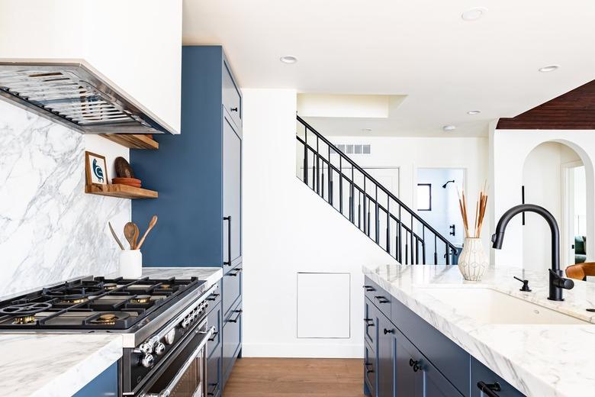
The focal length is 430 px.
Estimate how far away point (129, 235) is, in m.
2.445
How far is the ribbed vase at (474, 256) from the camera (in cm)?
220.9
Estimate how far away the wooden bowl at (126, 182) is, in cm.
259.2
